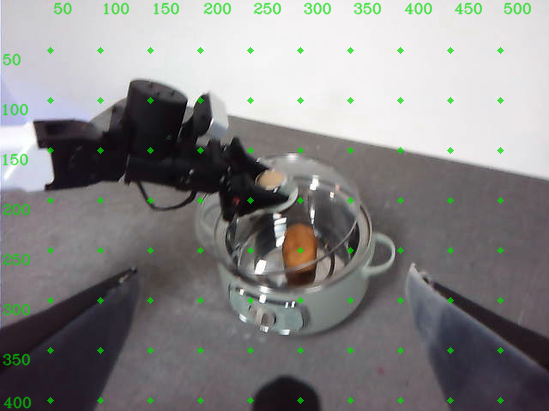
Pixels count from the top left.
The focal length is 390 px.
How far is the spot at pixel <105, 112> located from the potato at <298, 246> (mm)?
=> 817 millimeters
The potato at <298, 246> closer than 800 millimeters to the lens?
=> yes
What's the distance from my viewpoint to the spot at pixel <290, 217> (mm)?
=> 666 millimeters
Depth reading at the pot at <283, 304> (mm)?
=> 509 millimeters
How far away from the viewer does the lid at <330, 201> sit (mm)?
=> 624 millimeters
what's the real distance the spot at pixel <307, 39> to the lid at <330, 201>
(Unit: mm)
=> 401 millimeters
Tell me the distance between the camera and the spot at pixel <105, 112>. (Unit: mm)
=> 1118 millimeters
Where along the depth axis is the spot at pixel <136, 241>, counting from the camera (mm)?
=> 754 millimeters
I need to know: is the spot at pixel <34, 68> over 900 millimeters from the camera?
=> yes
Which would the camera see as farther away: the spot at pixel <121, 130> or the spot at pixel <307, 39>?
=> the spot at pixel <307, 39>
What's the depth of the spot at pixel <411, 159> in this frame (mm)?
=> 868 millimeters
